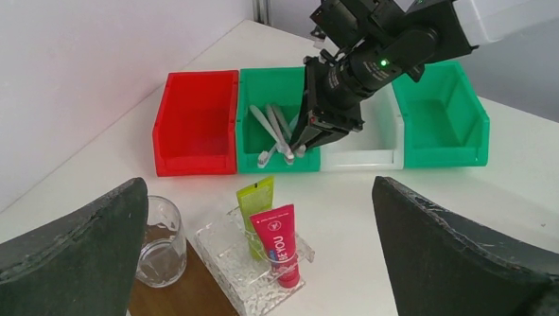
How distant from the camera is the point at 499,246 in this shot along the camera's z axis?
86 mm

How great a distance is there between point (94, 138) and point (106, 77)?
0.11 m

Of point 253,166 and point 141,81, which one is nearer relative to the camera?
point 253,166

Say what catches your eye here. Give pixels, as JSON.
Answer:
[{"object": "clear tray", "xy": [235, 264]}]

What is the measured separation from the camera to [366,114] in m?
0.70

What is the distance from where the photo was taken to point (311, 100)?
1.660 feet

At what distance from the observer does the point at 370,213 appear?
0.58 meters

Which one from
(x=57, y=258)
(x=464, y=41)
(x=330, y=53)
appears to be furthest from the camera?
(x=330, y=53)

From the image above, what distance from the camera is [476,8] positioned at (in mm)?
347

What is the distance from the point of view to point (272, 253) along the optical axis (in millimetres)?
447

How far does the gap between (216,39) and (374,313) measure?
0.62 m

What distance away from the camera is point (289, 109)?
70.1cm

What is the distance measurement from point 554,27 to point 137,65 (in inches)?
27.20

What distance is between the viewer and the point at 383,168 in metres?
0.60

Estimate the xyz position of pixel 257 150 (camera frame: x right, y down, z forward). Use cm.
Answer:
(-3.6, -1.2, 65.5)

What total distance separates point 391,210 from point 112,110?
2.166ft

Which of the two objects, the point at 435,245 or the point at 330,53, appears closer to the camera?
the point at 435,245

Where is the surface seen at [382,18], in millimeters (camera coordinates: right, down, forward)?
(107, -145, 418)
